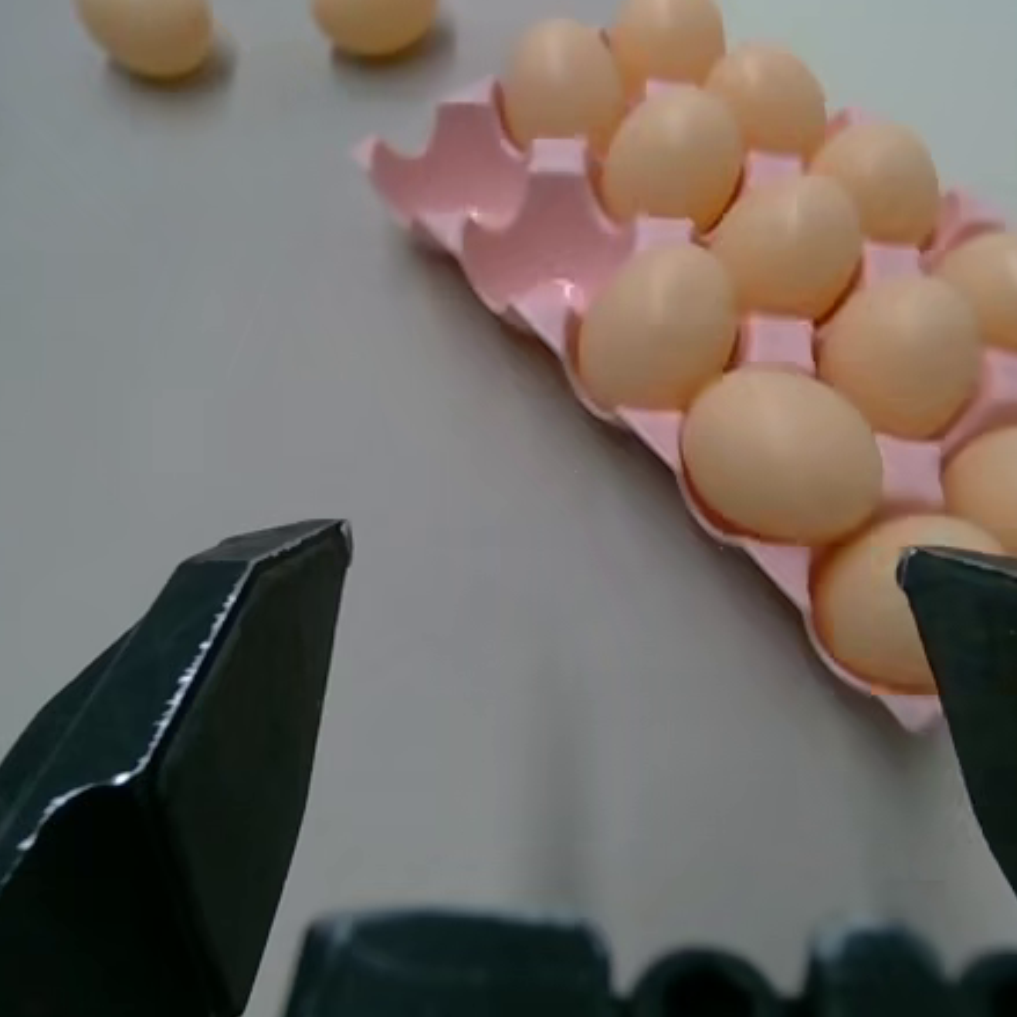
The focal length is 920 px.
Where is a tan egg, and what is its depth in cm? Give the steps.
Location: (144, 10)
Edge pixels: (79, 16), (209, 16)
Apparent size = 209 - 79 = 130 px
Physical size ≈ 4.3 cm
Depth = focal length · physical size / apparent size = 920 · 4.3 / 130 = 30.4 cm
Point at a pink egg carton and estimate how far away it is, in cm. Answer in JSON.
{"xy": [515, 214], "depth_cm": 27.7}
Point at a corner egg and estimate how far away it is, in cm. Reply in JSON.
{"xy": [860, 608], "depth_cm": 21.0}
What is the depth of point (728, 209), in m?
0.271
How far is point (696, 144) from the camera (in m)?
0.260
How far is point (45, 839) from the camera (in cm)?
5.4
